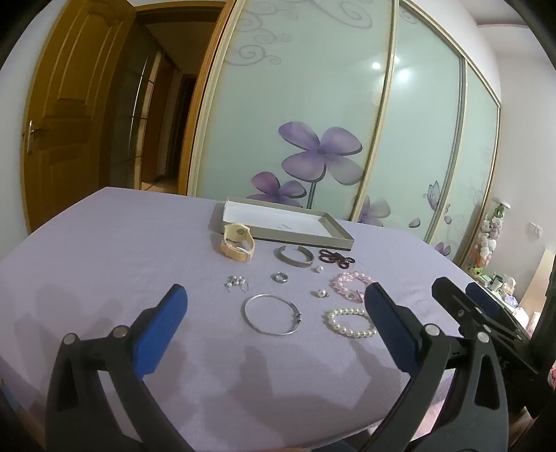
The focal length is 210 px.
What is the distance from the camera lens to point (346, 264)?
0.40 m

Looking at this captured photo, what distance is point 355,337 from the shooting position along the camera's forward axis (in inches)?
8.90

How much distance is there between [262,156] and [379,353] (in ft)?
2.77

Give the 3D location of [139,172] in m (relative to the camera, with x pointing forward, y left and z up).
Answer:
(2.354, 1.844, 0.727)

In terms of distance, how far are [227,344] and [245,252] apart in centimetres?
16.1

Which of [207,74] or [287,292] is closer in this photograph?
[287,292]

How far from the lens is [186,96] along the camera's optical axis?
2.97m

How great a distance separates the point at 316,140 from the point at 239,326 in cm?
87.4

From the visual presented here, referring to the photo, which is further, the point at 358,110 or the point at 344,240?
the point at 358,110

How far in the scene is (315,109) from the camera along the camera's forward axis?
0.84 m

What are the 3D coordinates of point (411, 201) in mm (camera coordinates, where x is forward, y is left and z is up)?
(1179, -865, 168)

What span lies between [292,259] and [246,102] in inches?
28.22

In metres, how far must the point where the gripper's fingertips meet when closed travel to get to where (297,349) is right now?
0.12

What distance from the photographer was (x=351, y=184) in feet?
3.34

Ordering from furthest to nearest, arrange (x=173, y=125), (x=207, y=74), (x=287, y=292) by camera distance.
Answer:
1. (x=173, y=125)
2. (x=207, y=74)
3. (x=287, y=292)

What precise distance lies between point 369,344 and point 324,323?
6.6 cm

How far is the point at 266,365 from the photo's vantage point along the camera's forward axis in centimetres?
17.4

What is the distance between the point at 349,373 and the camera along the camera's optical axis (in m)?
0.17

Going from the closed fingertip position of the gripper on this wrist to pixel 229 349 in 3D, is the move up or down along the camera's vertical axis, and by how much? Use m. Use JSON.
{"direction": "down", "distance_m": 0.085}

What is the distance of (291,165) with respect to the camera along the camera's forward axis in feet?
3.04

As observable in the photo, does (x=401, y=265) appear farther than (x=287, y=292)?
Yes

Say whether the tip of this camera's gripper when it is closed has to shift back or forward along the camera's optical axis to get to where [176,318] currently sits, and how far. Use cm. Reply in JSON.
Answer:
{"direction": "back", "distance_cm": 4.3}

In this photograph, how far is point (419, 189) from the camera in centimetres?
115.4

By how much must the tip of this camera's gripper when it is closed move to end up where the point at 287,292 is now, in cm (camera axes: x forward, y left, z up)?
(16.1, -1.5, -5.7)

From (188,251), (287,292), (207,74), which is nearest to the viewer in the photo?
(287,292)

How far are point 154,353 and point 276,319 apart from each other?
0.19 metres

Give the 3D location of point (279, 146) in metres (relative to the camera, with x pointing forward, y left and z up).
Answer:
(0.882, -0.010, 0.348)
